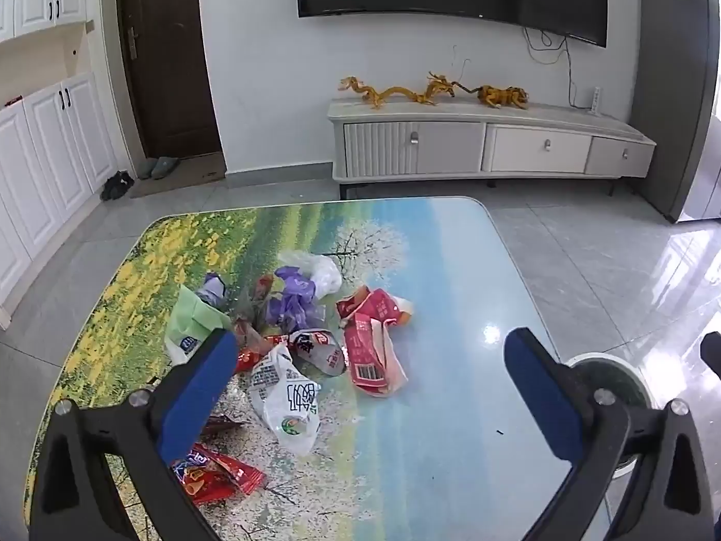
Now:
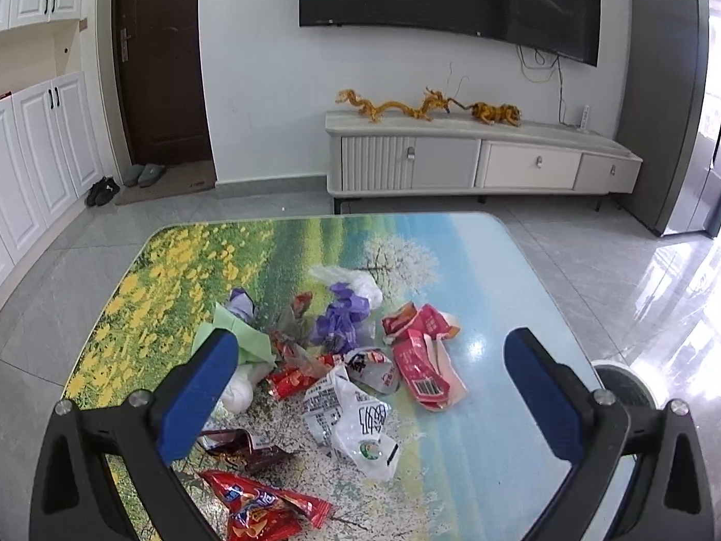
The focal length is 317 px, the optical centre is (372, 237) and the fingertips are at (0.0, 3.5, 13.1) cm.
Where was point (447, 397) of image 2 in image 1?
[386, 383]
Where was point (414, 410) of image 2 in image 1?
[355, 394]
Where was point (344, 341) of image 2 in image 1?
[294, 322]
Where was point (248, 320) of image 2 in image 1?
[218, 301]
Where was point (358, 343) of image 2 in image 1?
[308, 324]
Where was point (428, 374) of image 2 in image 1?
[370, 358]
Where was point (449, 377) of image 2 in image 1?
[390, 363]
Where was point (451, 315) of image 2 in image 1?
[407, 300]
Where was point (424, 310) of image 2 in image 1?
[375, 294]
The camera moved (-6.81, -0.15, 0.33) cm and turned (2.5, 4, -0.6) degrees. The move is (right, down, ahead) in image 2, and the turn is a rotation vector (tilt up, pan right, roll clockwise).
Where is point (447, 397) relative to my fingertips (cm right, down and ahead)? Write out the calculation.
In image 1: (386, 383)
Lens distortion: too large to triangulate
Estimated depth ~ 23.3 cm
Right of the camera ~ 6.2 cm
Down from the camera ~ 13.2 cm
From the fingertips = (right, down, depth) - fingertips = (6.2, 13.2, 23.3) - (0.0, 3.5, 13.1) = (6.2, 9.7, 10.2) cm
Between the fingers? no
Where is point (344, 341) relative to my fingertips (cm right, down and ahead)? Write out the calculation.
In image 1: (294, 322)
Lens distortion: small
Corrected for the turn = (294, 322) rotated by (-2.5, -4, 0.6) degrees = (268, 338)
Parallax in x = 268 - 344 = -76 px
Pixels from centre = 268 - 372 = -104 px
Depth = (focal length * move right - pixels from centre * move ahead) / parallax = (317 * (-6.81) - (-104) * 0.33) / (-76) = (-2158.77 - (-34.32)) / (-76) = -2124.45 / (-76) = 28.0 cm
Right of the camera ~ -2.5 cm
Down from the camera ~ 9.5 cm
From the fingertips = (right, down, depth) - fingertips = (-2.5, 9.5, 28.0) - (0.0, 3.5, 13.1) = (-2.5, 6.0, 14.9) cm
Between the fingers? no
